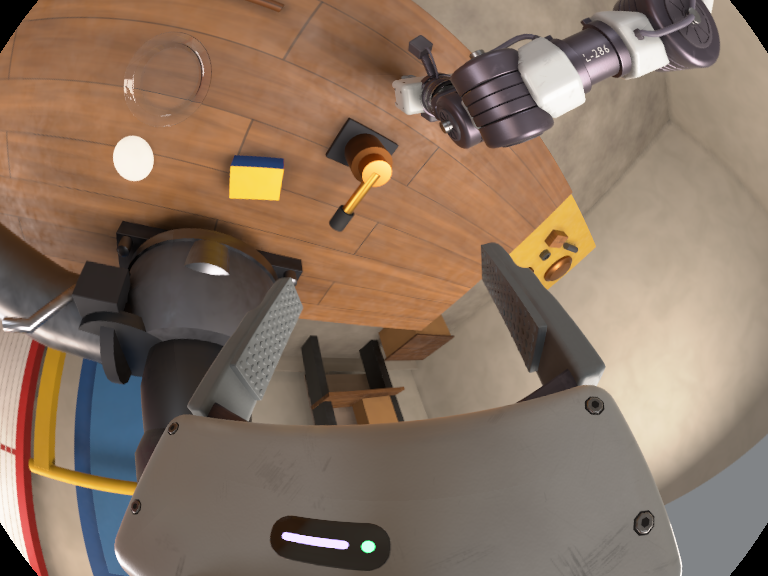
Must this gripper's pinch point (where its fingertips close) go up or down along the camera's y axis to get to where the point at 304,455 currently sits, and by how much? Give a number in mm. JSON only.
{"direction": "down", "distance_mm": 36}

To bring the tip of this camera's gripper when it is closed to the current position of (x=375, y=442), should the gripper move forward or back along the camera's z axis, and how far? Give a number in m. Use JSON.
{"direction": "back", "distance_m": 0.104}

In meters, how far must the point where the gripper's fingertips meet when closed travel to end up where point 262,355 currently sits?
0.075

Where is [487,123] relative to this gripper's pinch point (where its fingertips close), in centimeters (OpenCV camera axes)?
(8.7, -13.5, 4.4)

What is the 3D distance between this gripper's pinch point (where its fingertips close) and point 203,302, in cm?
39.4

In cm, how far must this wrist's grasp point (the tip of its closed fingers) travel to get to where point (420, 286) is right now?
82.7

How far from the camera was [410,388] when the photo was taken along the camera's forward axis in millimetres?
3793

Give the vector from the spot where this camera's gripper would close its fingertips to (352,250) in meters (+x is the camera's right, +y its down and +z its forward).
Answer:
(-0.086, -0.096, 0.576)

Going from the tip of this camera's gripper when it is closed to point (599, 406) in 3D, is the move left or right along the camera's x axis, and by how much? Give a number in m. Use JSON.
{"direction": "right", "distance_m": 0.038}

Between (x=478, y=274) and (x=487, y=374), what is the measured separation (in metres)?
2.458

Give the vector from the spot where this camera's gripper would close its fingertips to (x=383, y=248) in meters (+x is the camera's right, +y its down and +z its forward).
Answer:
(-0.002, -0.105, 0.606)

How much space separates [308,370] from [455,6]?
116.48 inches

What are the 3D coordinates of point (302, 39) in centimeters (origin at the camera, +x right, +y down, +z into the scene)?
(-13.1, -39.8, 29.1)

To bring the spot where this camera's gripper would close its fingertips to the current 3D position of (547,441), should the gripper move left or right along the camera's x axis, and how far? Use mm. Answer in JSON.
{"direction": "right", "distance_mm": 26}

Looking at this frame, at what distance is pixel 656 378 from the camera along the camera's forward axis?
1.496 m

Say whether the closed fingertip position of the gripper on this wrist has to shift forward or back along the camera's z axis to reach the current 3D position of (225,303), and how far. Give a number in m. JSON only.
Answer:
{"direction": "forward", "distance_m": 0.275}

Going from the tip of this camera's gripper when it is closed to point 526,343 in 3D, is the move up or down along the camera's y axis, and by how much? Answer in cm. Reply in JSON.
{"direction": "down", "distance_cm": 2.5}

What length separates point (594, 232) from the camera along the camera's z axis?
2.233 m

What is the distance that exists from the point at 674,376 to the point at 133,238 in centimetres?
345.3

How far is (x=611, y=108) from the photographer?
127.9cm
